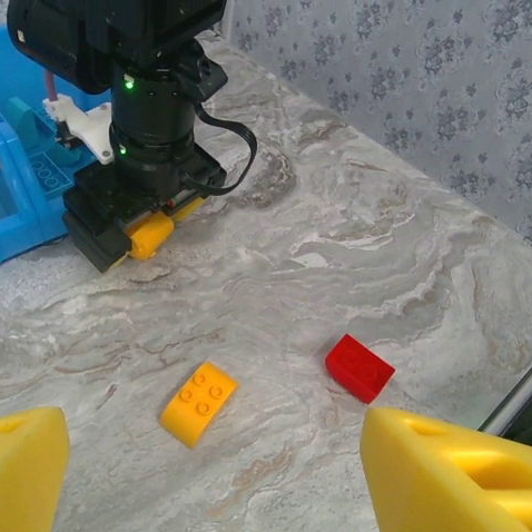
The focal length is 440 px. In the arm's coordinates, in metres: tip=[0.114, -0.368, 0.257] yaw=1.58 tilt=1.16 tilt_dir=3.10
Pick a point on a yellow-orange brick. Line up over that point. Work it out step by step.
Yellow-orange brick: at (198, 402)
Where the gripper would land: below the image
Error right in the image ≈ 0.013 m
Error up in the image ≈ 0.101 m
Image right, in the arm's axes = (cos(yaw), sin(yaw)) = (cos(1.58), sin(1.58)) = (-0.009, 1.000)
Image up, in the arm's axes = (-sin(yaw), cos(yaw)) = (-1.000, -0.009)
Move = error right × image right + error up × image up = 0.013 × (-0.009, 1.000) + 0.101 × (-1.000, -0.009) = (-0.101, 0.012) m
Target = tip + move = (0.114, -0.368) + (-0.101, 0.012) = (0.013, -0.356) m
Distance to move = √((-0.101)² + 0.012²) = 0.102 m
Lined up before the move (within 0.02 m)? 0.102 ≥ 0.02, so no
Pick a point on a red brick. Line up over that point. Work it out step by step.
Red brick: at (360, 365)
Where the gripper would land: below the image
Error right in the image ≈ 0.141 m
Error up in the image ≈ 0.133 m
Image right, in the arm's axes = (cos(yaw), sin(yaw)) = (cos(1.58), sin(1.58)) = (-0.009, 1.000)
Image up, in the arm's axes = (-sin(yaw), cos(yaw)) = (-1.000, -0.009)
Move = error right × image right + error up × image up = 0.141 × (-0.009, 1.000) + 0.133 × (-1.000, -0.009) = (-0.134, 0.140) m
Target = tip + move = (0.114, -0.368) + (-0.134, 0.140) = (-0.020, -0.228) m
Distance to move = √((-0.134)² + 0.140²) = 0.194 m
Lined up before the move (within 0.02 m)? 0.194 ≥ 0.02, so no
